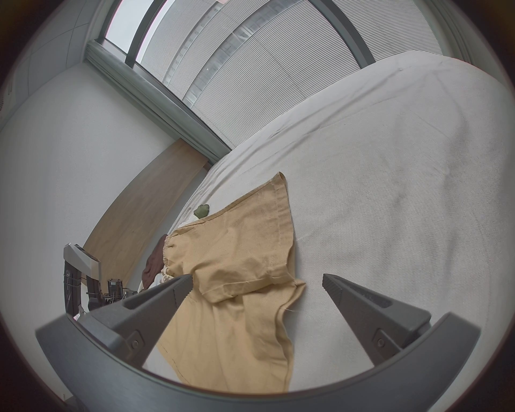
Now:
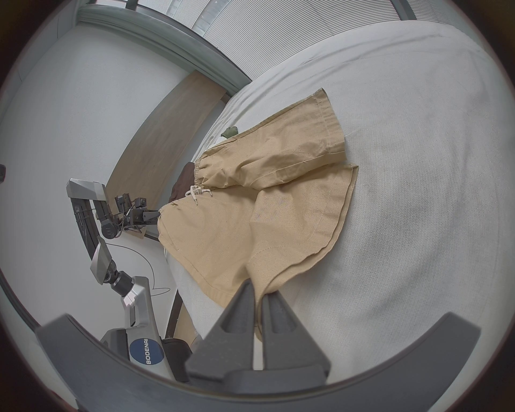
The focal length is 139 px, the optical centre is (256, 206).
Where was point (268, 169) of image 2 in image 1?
[216, 283]
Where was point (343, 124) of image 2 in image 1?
[297, 221]
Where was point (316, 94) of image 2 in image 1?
[274, 179]
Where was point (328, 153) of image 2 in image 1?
[270, 276]
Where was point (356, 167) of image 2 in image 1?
[306, 286]
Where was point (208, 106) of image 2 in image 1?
[190, 174]
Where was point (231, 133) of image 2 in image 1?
[202, 213]
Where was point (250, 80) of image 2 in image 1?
[230, 150]
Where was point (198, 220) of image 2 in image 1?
hidden
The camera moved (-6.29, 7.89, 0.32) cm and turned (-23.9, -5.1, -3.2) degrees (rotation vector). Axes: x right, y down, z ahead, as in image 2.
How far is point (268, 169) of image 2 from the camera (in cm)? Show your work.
In image 1: (216, 283)
Lens distortion: too large to triangulate
Estimated depth ≈ 21.1 cm
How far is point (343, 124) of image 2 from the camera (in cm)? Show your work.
In image 1: (297, 221)
Lens distortion: too large to triangulate
Estimated depth ≈ 18.3 cm
